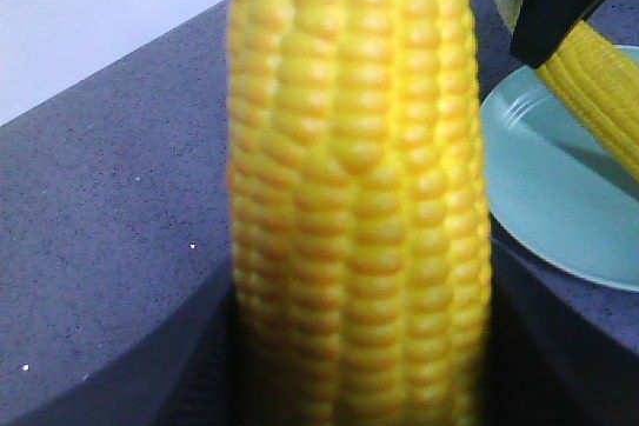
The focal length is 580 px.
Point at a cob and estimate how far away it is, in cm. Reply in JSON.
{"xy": [359, 212], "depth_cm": 8.7}
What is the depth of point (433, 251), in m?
0.090
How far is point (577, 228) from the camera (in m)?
0.368
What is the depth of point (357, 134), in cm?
8.5
